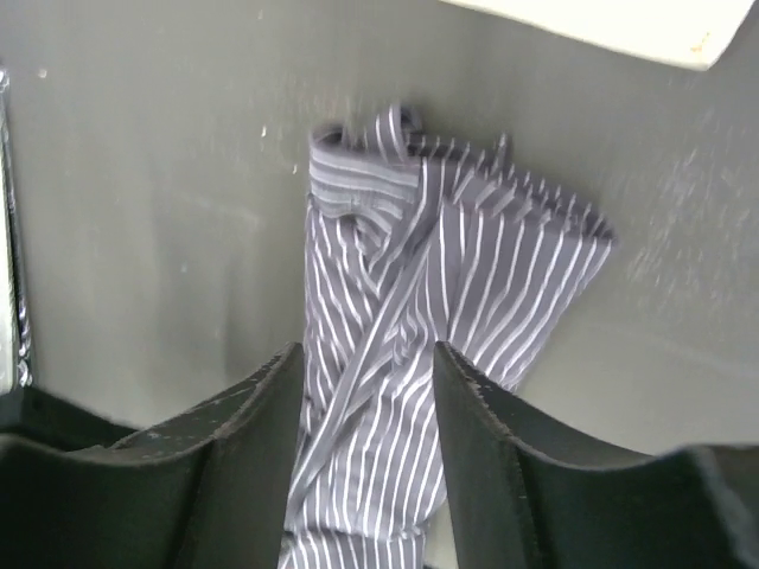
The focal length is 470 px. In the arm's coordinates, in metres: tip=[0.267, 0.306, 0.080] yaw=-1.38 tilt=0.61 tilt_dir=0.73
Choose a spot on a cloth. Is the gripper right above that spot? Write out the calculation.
Cloth: at (439, 242)
Going straight down, the gripper lands at: (403, 306)
Gap right in the image ≈ 0.014 m
Gap up in the image ≈ 0.029 m
Image right, in the arm's axes = (cos(yaw), sin(yaw)) = (cos(-1.38), sin(-1.38)) = (0.190, -0.982)
Image up, in the arm's axes = (-sin(yaw), cos(yaw)) = (0.982, 0.190)
Move = gap right · image right + gap up · image up = 0.014 · (0.190, -0.982) + 0.029 · (0.982, 0.190) = (0.031, -0.008) m
Goal = tip + move = (0.267, 0.306) + (0.031, -0.008) = (0.298, 0.298) m
Distance to move = √(0.031² + (-0.008)²) = 0.032 m
Lined up (within 0.02 m)? 0.032 ≥ 0.02, so no
